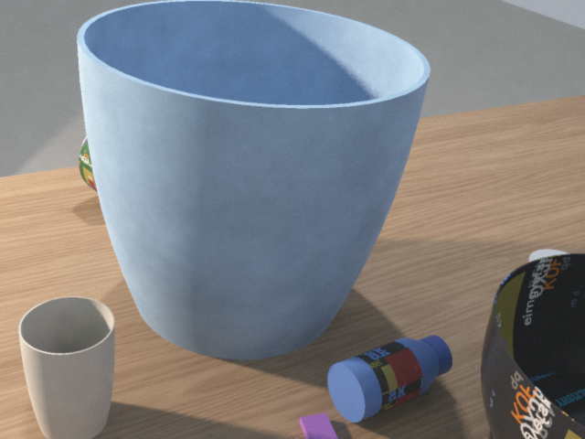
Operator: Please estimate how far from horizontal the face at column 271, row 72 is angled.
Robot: Approximately 86°.
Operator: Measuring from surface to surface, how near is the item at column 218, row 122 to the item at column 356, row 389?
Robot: Approximately 4 cm.
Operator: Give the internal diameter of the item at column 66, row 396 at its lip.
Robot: Approximately 5 cm.
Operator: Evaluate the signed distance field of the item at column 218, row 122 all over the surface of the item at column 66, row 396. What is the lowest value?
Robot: Approximately 5 cm.
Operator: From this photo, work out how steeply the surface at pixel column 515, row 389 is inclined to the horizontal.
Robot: Approximately 89°.
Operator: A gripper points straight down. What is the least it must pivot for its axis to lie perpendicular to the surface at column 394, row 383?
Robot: Approximately 57°.
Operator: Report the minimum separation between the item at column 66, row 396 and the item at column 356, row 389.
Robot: Approximately 15 cm.
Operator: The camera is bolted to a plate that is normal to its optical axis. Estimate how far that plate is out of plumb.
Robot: Approximately 30°.
